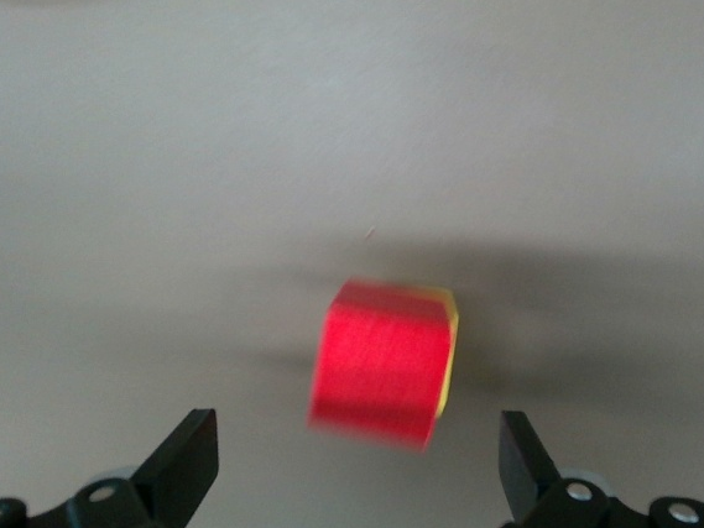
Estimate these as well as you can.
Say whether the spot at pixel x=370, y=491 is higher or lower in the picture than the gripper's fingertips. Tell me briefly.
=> In the picture, the spot at pixel x=370, y=491 appears lower than the gripper's fingertips.
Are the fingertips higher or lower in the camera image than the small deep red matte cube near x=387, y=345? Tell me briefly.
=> In the camera image, the fingertips appear lower than the small deep red matte cube near x=387, y=345.
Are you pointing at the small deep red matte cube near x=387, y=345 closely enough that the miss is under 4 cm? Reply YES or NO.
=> YES.
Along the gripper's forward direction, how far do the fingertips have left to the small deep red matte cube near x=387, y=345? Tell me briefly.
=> Approx. 2.6 cm.
